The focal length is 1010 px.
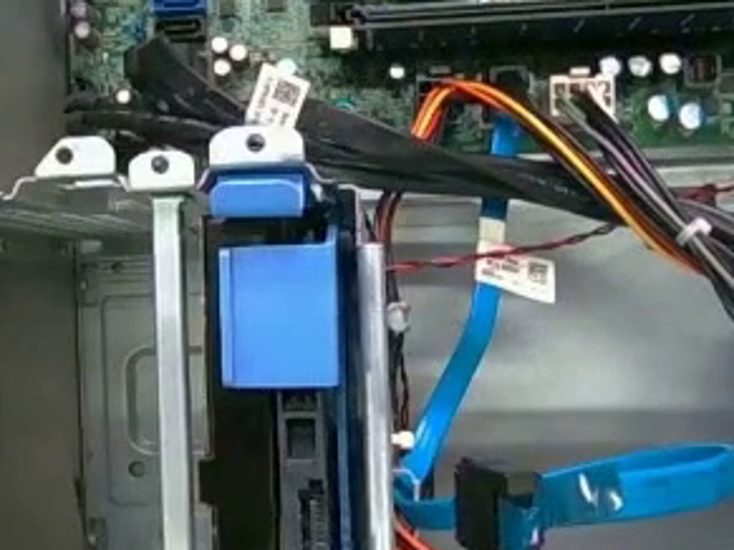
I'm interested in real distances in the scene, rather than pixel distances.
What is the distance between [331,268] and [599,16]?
0.15m

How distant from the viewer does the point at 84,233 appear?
31.3 cm

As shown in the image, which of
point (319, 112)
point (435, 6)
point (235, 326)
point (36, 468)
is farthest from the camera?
point (435, 6)

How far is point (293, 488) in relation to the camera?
7.41 inches

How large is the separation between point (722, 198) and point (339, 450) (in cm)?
19.0

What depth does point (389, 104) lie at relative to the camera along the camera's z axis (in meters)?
0.33

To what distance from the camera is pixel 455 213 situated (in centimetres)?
33.1

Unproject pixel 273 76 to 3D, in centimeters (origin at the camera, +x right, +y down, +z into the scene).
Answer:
(-2.4, -4.9, 25.0)

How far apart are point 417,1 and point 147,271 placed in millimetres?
125

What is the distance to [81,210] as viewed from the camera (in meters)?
0.21

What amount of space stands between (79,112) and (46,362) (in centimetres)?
7.8

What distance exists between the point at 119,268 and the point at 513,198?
140 mm

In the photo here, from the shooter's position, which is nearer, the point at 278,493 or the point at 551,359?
the point at 278,493

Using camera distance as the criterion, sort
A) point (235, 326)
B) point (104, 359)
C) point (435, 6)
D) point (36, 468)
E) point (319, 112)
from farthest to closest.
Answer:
point (104, 359) → point (435, 6) → point (36, 468) → point (319, 112) → point (235, 326)

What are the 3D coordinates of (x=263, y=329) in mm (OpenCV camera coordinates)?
(-19, 10, 184)

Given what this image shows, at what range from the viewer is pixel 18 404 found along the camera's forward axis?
267mm

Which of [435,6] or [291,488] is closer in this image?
[291,488]

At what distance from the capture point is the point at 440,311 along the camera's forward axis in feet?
1.12

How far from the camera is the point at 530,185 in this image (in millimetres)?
271

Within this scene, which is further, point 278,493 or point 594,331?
point 594,331

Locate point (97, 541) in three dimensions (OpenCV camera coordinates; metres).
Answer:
(-0.092, 0.091, 0.334)

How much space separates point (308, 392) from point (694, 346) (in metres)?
0.20

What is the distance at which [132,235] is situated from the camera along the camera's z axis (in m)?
0.33
